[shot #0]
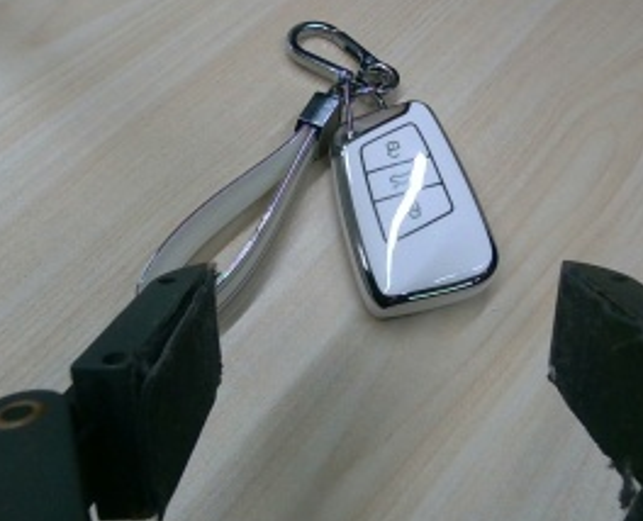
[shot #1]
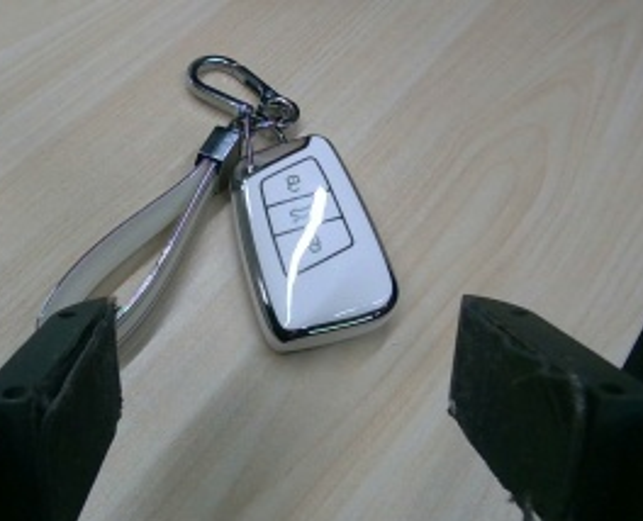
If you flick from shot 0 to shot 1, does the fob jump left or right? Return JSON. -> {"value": "left"}
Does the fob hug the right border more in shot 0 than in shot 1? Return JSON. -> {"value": "yes"}
